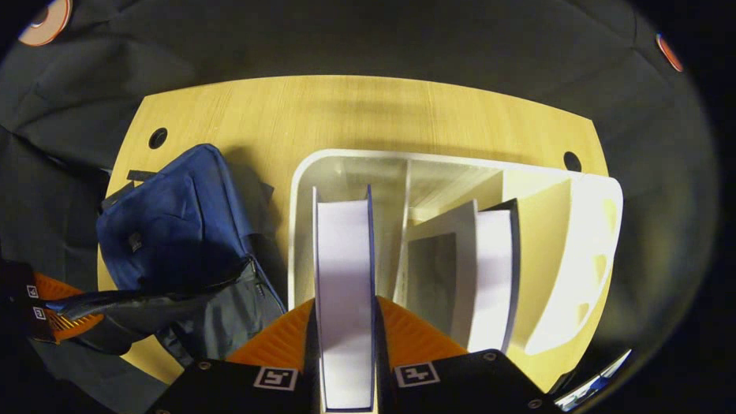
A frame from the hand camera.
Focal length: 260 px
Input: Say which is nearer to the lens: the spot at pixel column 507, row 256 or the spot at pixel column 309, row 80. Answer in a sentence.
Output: It's the spot at pixel column 507, row 256.
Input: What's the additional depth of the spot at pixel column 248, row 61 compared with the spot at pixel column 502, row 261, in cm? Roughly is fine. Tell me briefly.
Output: Around 16 cm, I think.
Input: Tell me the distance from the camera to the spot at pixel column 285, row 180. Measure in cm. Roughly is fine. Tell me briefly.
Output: Approximately 37 cm.
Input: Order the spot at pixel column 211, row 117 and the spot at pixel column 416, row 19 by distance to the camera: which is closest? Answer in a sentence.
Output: The nearer one is the spot at pixel column 416, row 19.
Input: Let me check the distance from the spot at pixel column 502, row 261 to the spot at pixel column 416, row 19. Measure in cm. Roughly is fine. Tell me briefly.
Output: Looks like 28 cm.
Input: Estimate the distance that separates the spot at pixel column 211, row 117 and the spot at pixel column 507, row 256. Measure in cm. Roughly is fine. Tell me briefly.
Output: Close to 50 cm.
